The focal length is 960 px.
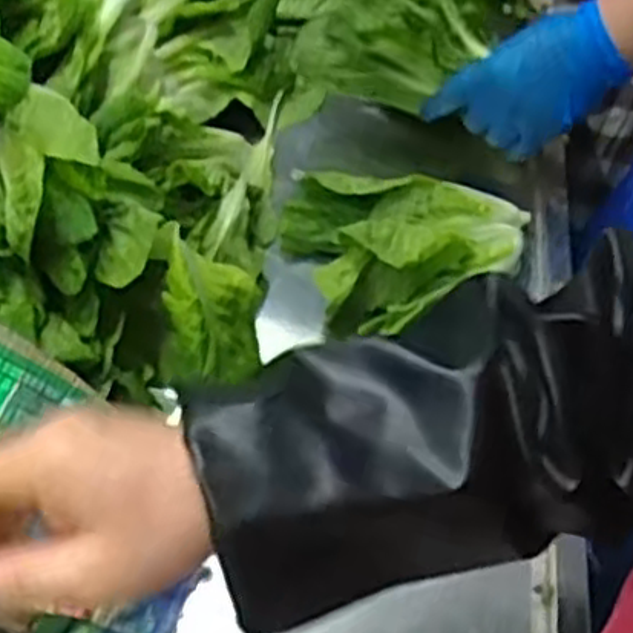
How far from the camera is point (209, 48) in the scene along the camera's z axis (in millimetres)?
794

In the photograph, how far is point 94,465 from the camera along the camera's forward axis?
35.3 centimetres

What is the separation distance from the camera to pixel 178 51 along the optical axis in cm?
78.9

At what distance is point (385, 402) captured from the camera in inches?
14.71

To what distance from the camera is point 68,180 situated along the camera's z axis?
0.57 m

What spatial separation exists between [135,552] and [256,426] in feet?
0.20

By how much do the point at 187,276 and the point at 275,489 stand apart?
0.25 metres

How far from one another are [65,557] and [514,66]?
0.49 meters

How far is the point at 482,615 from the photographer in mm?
534

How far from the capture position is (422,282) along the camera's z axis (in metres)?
0.66

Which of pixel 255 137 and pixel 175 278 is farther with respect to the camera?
pixel 255 137

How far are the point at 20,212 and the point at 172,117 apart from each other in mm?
156

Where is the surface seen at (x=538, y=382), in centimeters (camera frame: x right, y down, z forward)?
(8.8, 2.6, 38.0)

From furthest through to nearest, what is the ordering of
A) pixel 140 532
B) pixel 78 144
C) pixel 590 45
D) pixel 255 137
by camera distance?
pixel 255 137
pixel 590 45
pixel 78 144
pixel 140 532

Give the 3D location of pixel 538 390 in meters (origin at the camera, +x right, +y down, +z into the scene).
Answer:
(0.088, 0.029, 0.380)

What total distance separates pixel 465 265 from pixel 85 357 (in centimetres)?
26.3

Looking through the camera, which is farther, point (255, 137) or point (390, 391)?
point (255, 137)

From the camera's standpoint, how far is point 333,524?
357 millimetres

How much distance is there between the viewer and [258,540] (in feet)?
1.14

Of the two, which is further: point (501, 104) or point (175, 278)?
point (501, 104)

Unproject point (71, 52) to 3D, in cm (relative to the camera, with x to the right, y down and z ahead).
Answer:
(-16.6, -17.9, 65.6)

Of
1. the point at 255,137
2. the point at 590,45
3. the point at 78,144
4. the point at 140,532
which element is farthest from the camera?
the point at 255,137

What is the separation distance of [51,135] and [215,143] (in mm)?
160
